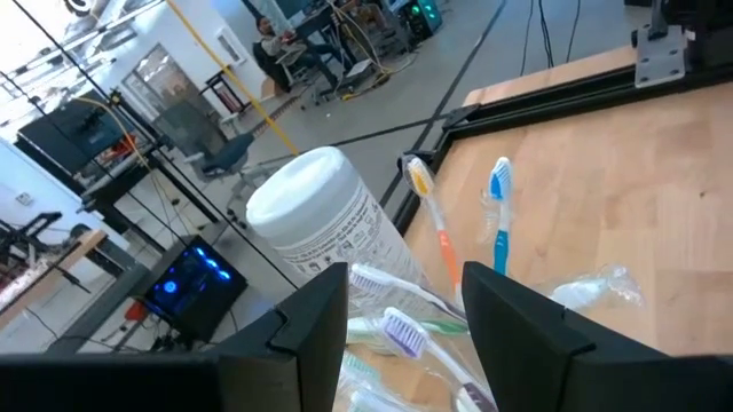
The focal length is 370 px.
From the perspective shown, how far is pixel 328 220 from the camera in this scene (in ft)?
0.998

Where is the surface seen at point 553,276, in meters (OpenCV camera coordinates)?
(0.184, 0.067, 0.368)

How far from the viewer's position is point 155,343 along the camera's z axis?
236.3cm

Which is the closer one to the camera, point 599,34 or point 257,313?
point 257,313

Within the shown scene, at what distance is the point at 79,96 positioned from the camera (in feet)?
8.185

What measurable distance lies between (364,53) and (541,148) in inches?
180.88

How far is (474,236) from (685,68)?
1.101 ft

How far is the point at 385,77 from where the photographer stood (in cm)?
430.0

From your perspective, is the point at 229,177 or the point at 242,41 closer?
the point at 229,177

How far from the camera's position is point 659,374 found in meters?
0.042

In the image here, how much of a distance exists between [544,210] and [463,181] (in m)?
0.152

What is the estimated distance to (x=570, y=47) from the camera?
8.216 feet

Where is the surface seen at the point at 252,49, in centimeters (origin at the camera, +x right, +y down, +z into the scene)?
(-162.9, -222.8, 513.9)

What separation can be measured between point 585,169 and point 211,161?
11.303 ft

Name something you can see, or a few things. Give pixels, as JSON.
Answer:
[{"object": "orange brush", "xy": [441, 234]}, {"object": "blue brush", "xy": [504, 219]}]

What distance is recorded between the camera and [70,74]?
13.789 ft

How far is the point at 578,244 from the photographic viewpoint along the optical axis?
1.246 feet

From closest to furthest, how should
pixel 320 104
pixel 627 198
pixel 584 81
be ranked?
pixel 627 198 → pixel 584 81 → pixel 320 104
